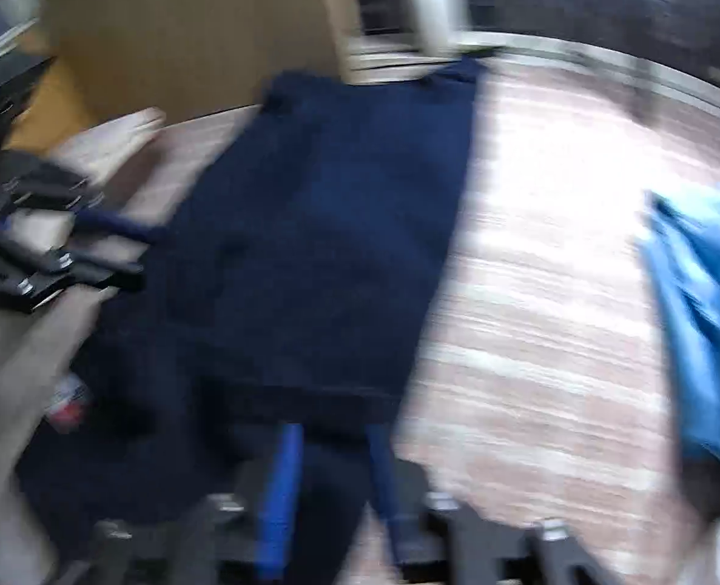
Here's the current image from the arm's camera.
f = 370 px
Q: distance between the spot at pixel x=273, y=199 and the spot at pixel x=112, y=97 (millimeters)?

about 471mm

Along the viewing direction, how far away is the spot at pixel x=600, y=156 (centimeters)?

about 24.7cm

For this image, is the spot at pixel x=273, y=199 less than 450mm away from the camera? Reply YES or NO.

YES

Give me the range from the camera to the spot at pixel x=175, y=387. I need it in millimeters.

about 187mm

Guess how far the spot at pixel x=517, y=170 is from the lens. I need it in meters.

about 0.253m

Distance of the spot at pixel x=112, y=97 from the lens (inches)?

about 18.0in

